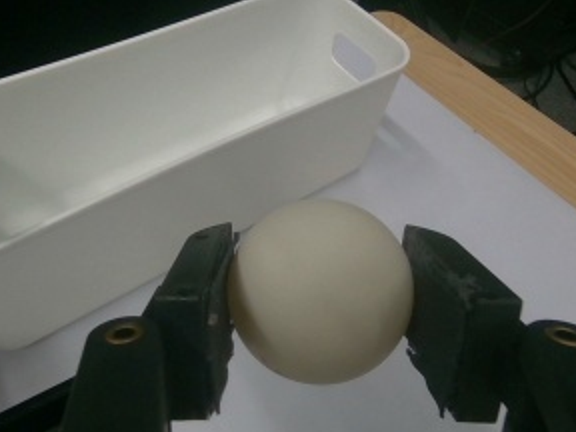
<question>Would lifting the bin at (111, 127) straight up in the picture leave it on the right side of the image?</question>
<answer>No.</answer>
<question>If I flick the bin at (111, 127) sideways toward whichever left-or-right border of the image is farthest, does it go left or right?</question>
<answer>Right.</answer>
